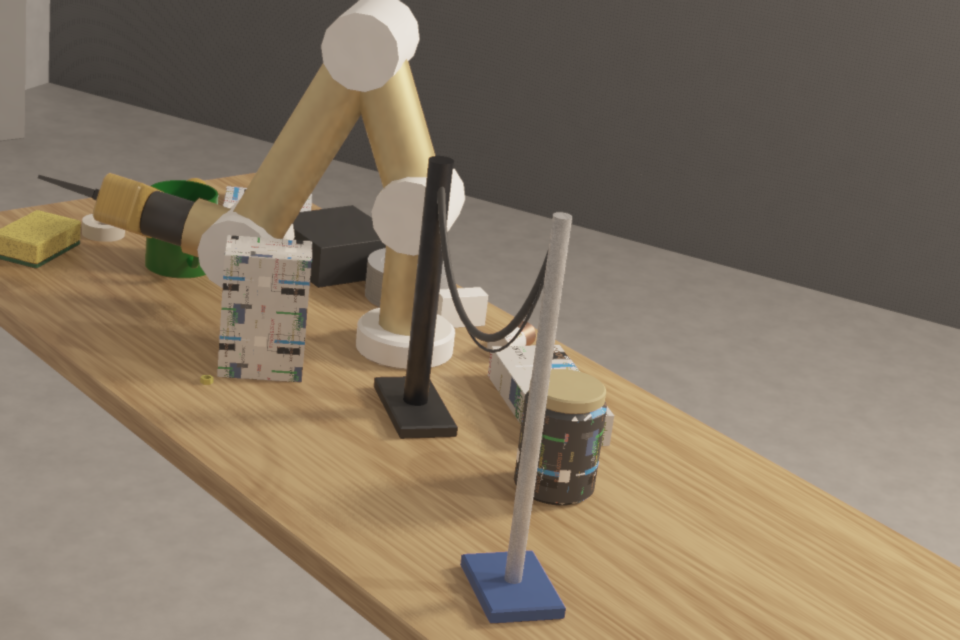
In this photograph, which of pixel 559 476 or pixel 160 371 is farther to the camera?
pixel 160 371

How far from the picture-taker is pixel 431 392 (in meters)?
2.074

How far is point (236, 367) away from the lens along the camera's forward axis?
2.080 m

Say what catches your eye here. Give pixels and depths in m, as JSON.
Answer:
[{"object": "box", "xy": [264, 308], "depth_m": 2.053}, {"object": "jar", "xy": [568, 438], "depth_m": 1.857}]

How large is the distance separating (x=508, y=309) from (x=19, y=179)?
4.657 ft

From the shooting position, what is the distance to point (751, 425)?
13.028ft

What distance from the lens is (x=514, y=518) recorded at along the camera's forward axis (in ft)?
5.543

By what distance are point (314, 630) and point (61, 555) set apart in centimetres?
48.3

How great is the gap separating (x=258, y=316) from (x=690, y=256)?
2956 millimetres

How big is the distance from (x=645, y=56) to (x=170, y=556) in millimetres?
2146

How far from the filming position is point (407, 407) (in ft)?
6.666

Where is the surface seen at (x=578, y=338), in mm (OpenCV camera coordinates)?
(233, 44, 4303)

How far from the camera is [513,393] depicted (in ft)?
6.816

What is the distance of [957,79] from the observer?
4429mm

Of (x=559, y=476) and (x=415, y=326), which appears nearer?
(x=559, y=476)

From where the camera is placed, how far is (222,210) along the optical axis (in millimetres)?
2174

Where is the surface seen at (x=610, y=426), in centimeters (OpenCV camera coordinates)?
(14.5, 11.8, 202.2)

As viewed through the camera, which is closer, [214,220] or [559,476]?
[559,476]
